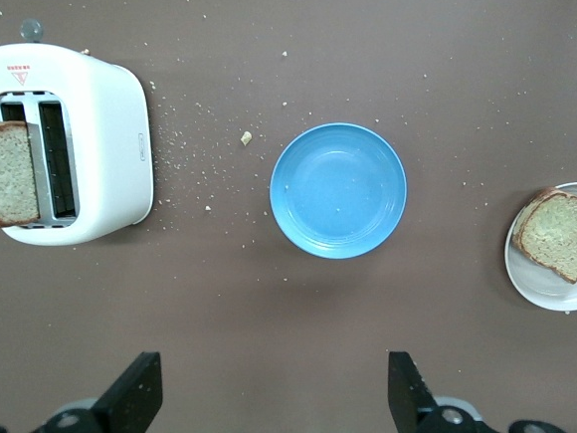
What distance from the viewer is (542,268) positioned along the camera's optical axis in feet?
1.89

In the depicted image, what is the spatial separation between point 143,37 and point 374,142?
0.36 meters

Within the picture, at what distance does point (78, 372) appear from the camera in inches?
26.05

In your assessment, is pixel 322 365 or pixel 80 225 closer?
pixel 80 225

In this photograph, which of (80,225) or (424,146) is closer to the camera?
(80,225)

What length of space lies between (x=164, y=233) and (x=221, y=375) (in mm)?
257

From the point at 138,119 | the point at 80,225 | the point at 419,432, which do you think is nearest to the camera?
the point at 419,432

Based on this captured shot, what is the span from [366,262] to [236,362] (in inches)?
10.76

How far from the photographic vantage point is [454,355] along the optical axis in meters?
0.62

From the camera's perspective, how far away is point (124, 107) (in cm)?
49.6

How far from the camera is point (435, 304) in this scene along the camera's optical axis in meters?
0.60

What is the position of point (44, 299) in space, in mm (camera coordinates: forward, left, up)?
(640, 399, -135)

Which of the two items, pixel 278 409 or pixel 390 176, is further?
pixel 278 409

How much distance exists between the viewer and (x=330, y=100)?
55.7 centimetres

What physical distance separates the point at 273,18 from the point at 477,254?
46.4cm

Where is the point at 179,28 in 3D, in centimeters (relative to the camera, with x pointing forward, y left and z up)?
(55.0, 15.5, 26.8)

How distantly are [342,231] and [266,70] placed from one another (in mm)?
262

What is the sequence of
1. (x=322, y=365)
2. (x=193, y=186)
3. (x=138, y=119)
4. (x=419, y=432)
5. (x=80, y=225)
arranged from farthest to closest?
(x=322, y=365)
(x=193, y=186)
(x=138, y=119)
(x=80, y=225)
(x=419, y=432)

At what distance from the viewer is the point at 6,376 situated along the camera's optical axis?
0.67m

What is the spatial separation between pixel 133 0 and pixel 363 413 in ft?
2.41

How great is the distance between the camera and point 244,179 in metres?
0.59

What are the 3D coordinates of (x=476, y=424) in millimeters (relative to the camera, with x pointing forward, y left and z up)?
(100, -50, -55)

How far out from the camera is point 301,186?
0.58 metres
